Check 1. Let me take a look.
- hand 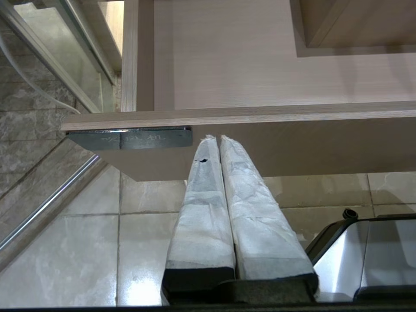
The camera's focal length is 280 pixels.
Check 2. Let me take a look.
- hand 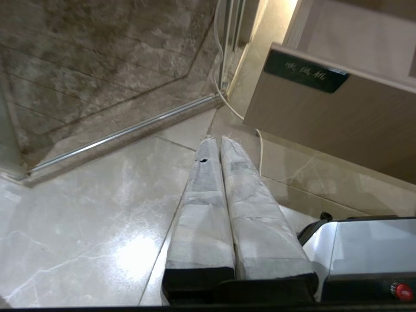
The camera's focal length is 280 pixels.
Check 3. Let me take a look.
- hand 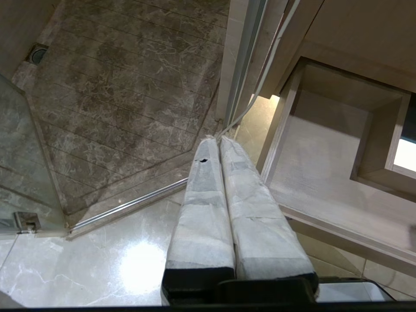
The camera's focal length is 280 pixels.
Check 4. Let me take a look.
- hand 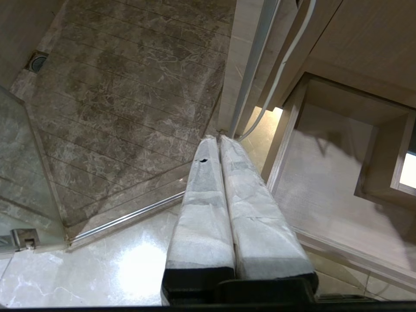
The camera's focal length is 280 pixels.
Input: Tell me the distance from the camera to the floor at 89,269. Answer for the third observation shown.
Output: 90 centimeters
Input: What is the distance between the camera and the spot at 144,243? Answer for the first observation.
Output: 60 centimeters
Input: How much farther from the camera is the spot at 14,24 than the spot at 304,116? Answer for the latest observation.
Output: 13 centimeters
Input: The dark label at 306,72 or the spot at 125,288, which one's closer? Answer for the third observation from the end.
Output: the dark label at 306,72
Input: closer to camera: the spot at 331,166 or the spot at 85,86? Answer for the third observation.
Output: the spot at 331,166
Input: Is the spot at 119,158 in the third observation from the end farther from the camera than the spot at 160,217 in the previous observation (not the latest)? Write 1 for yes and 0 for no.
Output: 0
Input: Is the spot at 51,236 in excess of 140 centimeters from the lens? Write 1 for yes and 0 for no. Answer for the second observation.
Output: 0
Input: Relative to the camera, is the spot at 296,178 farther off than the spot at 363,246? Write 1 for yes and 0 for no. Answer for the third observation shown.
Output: 1
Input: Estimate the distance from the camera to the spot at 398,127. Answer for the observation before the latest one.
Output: 69 centimeters
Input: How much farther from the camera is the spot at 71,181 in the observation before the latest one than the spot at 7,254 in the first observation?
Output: 38 centimeters
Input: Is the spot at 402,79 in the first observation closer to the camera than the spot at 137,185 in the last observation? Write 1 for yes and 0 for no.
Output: 1
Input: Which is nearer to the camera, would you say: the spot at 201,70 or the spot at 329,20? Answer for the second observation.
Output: the spot at 329,20
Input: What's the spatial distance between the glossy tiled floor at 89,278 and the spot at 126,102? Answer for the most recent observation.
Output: 62 centimeters
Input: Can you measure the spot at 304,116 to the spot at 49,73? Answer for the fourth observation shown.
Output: 93 centimeters
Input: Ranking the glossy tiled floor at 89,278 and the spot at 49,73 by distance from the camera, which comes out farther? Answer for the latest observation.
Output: the spot at 49,73
